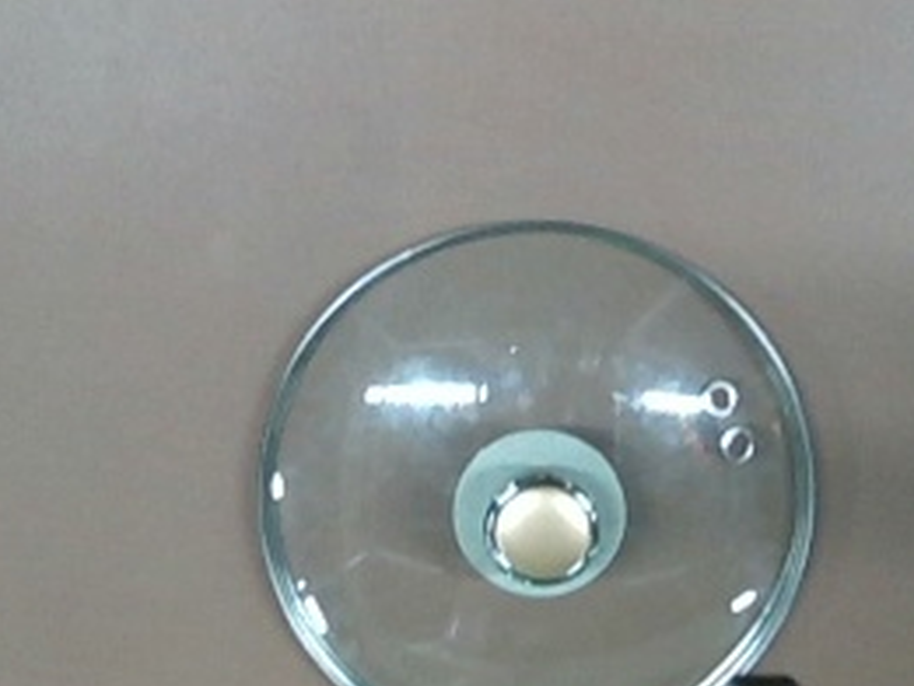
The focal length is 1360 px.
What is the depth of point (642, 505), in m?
0.590
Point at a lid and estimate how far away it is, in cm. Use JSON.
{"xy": [537, 463], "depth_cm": 54.8}
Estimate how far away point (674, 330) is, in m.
0.584
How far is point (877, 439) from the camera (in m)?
0.586
